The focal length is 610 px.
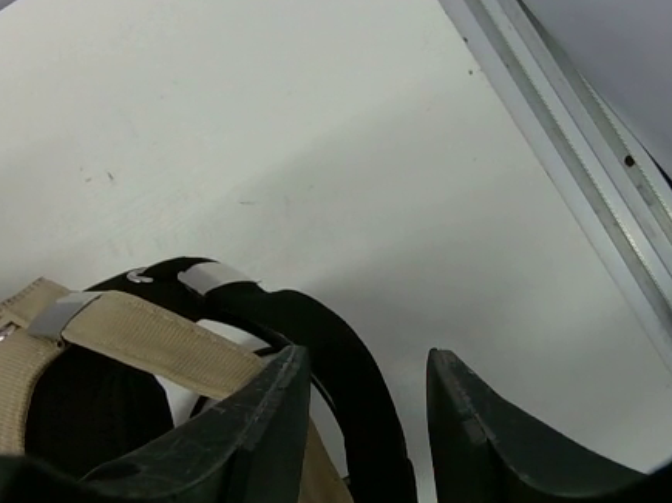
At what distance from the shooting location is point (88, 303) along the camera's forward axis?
168 millimetres

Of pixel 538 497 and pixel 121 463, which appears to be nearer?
pixel 538 497

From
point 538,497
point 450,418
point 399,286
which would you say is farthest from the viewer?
point 399,286

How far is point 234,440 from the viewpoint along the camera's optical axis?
0.087 meters

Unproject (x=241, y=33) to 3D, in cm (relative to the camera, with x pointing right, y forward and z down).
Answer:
(-6.6, 43.6, -15.3)

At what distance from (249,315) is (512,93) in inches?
11.34

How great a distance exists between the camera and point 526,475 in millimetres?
67

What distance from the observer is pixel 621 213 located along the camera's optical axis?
37.8 cm

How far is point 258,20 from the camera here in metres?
0.435

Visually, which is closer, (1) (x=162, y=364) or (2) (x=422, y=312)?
(1) (x=162, y=364)

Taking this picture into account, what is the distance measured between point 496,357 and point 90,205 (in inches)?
11.69

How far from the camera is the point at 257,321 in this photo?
17.2 centimetres

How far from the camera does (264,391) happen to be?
0.110 metres

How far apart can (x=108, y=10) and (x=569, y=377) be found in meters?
0.412

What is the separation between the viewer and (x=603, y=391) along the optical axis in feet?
1.120

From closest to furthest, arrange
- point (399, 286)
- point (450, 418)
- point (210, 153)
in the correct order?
1. point (450, 418)
2. point (399, 286)
3. point (210, 153)

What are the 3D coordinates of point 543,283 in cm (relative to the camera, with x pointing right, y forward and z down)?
(12.5, 35.9, 1.9)

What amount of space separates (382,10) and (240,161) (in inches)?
5.54

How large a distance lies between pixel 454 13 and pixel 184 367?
1.124 ft

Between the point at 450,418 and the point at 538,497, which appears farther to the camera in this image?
the point at 450,418

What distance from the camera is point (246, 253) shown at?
1.332ft

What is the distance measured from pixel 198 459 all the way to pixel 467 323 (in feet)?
0.991

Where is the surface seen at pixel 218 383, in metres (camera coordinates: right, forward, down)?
(-0.029, 0.152, 0.033)
